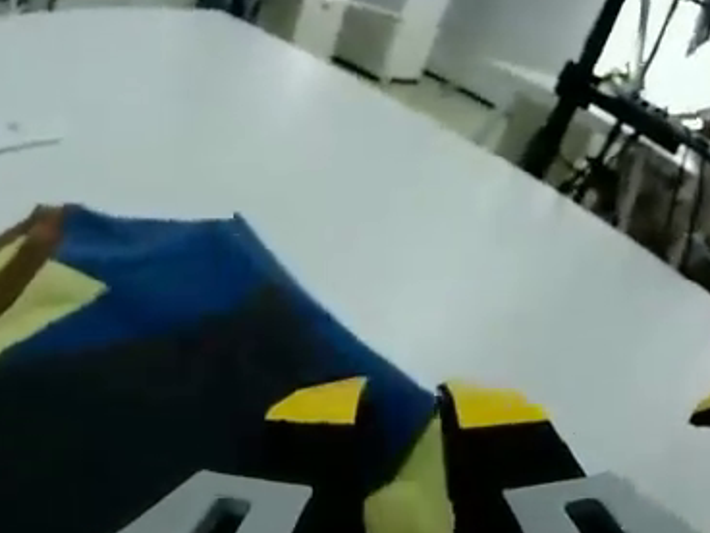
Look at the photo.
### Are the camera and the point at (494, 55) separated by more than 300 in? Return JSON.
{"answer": false}

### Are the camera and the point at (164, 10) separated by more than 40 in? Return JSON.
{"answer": false}

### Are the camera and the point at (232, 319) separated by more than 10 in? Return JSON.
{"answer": false}

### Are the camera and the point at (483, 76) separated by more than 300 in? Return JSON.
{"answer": false}

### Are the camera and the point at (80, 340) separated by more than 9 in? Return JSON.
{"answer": false}

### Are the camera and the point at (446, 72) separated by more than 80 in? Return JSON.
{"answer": true}

